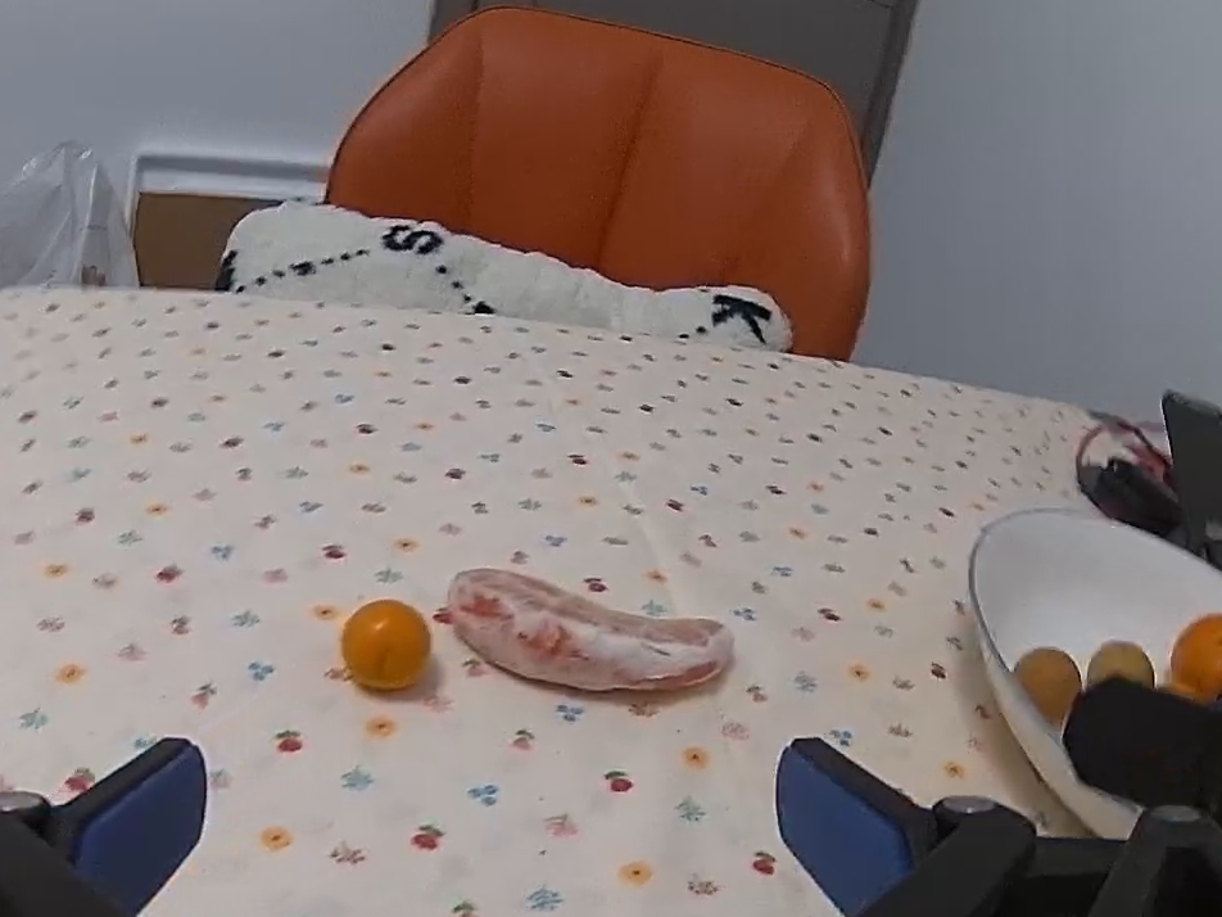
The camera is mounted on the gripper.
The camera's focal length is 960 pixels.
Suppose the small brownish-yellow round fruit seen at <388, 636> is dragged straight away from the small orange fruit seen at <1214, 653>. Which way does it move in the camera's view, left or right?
Left
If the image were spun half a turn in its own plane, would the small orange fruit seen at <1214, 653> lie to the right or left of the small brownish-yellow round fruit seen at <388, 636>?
Left
